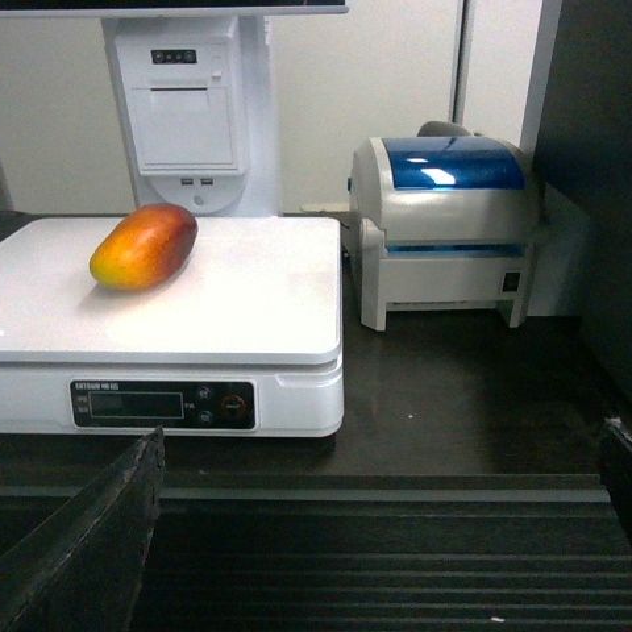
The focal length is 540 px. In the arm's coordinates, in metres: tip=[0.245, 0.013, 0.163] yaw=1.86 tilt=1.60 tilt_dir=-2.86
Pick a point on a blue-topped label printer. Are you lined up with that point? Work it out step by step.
Blue-topped label printer: at (445, 231)
Where the gripper would land if lowered straight down: below the picture
Error right in the picture ≈ 0.094 m
Error up in the picture ≈ 0.404 m
Picture right, in the arm's axes = (cos(yaw), sin(yaw)) = (cos(1.86), sin(1.86)) = (-0.285, 0.958)
Picture up, in the arm's axes = (-sin(yaw), cos(yaw)) = (-0.958, -0.285)
Move = error right * picture right + error up * picture up = 0.094 * (-0.285, 0.958) + 0.404 * (-0.958, -0.285) = (-0.414, -0.025) m
New position = tip + move = (0.245, 0.013) + (-0.414, -0.025) = (-0.169, -0.012) m
Distance to move = sqrt((-0.414)^2 + (-0.025)^2) = 0.415 m
Lined up (within 0.02 m)? 0.415 >= 0.02, so no
